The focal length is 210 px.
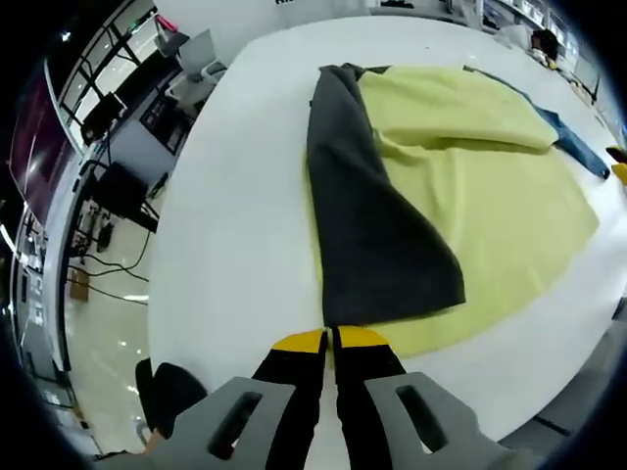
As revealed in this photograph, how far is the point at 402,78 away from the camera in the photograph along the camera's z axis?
183 mm

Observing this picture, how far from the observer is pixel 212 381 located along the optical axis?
0.126 m

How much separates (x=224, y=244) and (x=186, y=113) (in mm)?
2172

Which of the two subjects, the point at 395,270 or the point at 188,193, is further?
the point at 188,193

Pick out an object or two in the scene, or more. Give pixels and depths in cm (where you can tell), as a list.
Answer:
- yellow template (500,196)
- white counter (235,196): 18.9 cm
- dark garment (367,225): 13.5 cm

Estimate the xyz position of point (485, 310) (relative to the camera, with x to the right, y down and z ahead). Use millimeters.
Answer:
(112, 51, 99)

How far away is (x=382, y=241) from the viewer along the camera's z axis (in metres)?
0.129

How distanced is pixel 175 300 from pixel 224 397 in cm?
16.0

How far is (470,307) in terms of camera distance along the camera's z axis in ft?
0.339

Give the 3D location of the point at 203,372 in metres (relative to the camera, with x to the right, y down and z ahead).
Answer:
(-0.100, 0.119, 0.131)

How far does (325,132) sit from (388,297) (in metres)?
0.135

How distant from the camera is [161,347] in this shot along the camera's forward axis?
14.7cm

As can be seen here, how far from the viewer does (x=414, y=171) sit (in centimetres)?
14.7

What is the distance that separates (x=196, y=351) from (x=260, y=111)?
29.3 centimetres

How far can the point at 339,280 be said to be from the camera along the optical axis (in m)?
0.127

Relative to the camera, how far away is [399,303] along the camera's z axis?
0.370ft

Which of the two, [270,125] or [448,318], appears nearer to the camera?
[448,318]

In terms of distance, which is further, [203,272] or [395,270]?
[203,272]
